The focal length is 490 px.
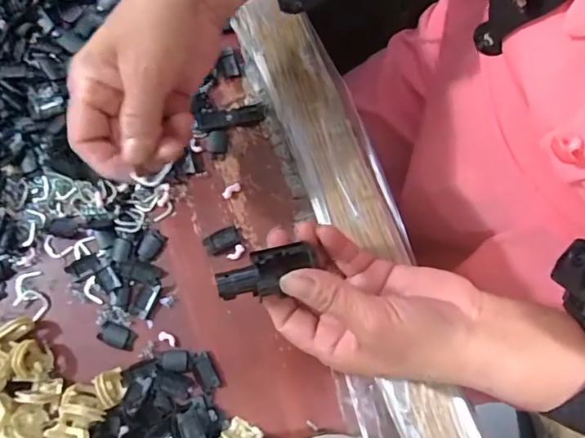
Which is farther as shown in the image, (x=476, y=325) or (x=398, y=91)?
(x=398, y=91)

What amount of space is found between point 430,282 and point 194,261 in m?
0.156

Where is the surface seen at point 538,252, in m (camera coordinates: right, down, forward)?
(0.170, 0.024, 0.340)

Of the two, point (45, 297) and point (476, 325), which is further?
point (45, 297)

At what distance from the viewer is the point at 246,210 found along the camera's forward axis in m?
0.338

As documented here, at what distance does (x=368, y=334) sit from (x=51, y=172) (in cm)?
24.5

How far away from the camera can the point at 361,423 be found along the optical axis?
30.3 cm

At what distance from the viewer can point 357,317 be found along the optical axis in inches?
9.15

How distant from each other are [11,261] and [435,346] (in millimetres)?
282

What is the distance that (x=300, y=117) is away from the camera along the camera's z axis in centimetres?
33.5

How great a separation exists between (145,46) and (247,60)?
0.122 m

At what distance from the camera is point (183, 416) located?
29.8 centimetres

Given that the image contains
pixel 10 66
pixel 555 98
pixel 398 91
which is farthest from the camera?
pixel 398 91

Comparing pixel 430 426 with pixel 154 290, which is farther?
pixel 154 290

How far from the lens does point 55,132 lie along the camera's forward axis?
0.337 m

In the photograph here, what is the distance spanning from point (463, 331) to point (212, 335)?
159mm

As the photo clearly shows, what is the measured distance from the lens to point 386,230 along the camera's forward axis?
0.310 meters

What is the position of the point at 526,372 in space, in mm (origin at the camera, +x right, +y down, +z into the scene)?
(111, 73, 232)

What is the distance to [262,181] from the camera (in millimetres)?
343

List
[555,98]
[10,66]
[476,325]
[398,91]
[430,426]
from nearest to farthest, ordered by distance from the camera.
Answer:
[555,98] → [476,325] → [430,426] → [10,66] → [398,91]

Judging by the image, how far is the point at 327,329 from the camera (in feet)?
0.855

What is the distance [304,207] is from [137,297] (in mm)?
126

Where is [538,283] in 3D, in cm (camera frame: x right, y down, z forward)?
(17.6, 4.7, 35.2)
